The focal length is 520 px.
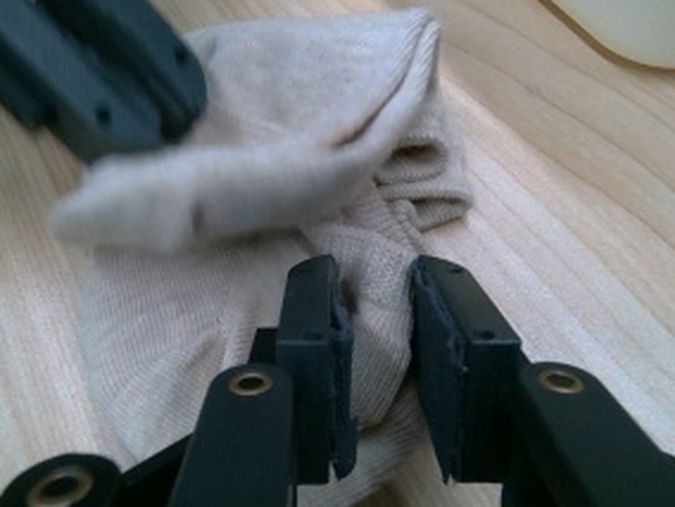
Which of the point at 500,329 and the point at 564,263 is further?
the point at 564,263

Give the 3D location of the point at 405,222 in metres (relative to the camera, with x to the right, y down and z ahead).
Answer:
(0.014, -0.006, 0.106)

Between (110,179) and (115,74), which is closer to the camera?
(110,179)

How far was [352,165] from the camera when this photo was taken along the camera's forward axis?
8.5 cm

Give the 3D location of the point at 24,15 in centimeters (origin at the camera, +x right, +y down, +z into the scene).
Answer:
(-5.3, -4.0, 8.7)

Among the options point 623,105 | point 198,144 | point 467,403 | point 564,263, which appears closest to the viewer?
point 467,403

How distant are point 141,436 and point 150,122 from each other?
2.30 inches

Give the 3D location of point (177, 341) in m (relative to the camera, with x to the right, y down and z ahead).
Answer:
(-0.030, 0.017, 0.097)

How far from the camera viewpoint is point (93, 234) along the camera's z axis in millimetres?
83

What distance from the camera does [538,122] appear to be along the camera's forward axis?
0.141m

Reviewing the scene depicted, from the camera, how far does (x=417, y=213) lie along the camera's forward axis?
0.370ft

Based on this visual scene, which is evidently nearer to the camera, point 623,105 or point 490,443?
point 490,443

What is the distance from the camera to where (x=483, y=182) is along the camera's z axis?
0.132 m

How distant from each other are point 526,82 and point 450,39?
0.026m

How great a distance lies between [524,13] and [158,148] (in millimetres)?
123

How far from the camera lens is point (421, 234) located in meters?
0.116

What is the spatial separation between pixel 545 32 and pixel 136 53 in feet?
0.390

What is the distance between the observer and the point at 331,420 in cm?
6.6

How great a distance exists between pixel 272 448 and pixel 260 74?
0.243 feet

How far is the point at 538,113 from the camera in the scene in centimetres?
14.2

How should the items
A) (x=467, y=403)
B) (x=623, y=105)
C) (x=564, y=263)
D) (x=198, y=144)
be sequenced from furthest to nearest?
(x=623, y=105), (x=564, y=263), (x=198, y=144), (x=467, y=403)

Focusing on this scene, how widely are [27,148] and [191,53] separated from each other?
0.068 metres

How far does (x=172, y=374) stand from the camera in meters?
0.094
